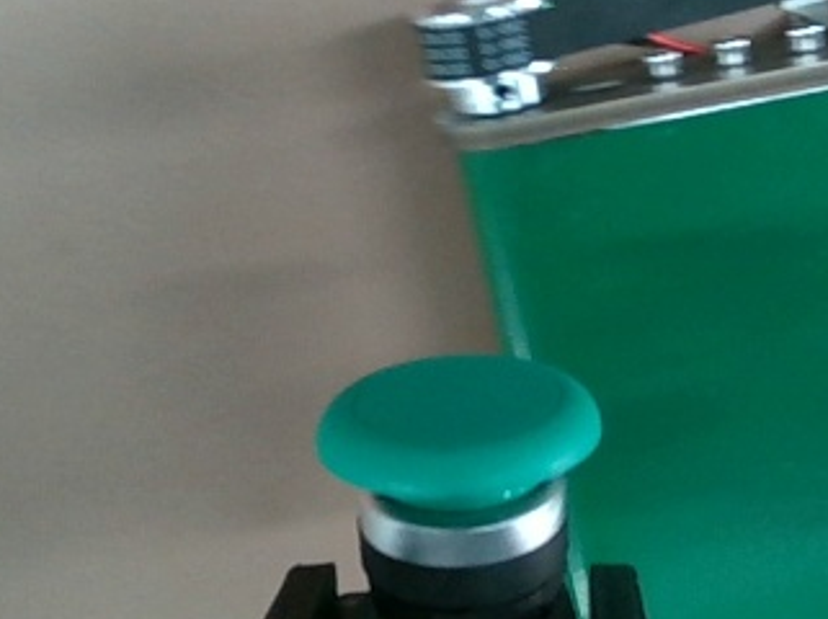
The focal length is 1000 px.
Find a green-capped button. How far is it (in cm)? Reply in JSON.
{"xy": [442, 432], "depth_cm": 13.1}
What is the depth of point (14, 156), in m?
0.263
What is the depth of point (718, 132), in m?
0.197
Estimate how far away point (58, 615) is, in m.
0.321
